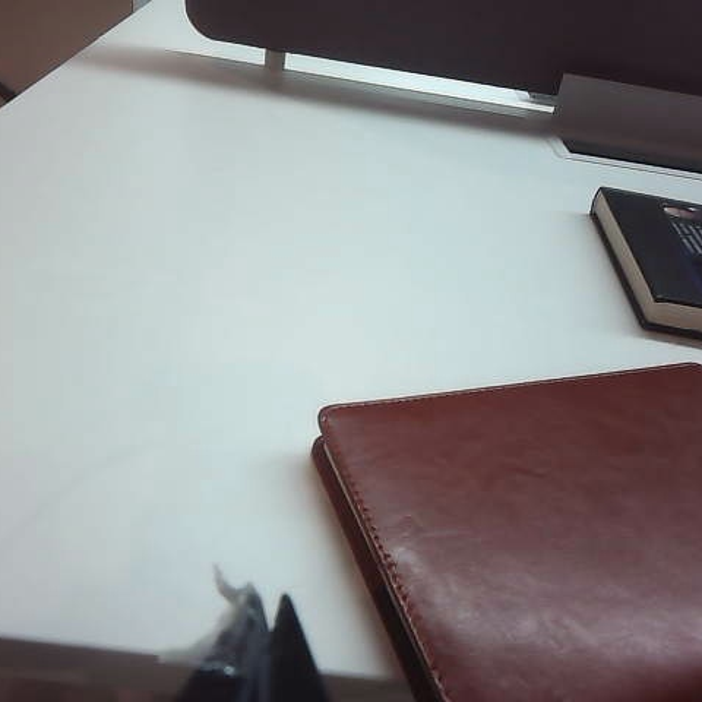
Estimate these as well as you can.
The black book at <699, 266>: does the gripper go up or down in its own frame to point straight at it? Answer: down
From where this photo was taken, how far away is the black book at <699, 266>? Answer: approximately 44.4 centimetres
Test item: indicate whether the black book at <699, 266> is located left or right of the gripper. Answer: right
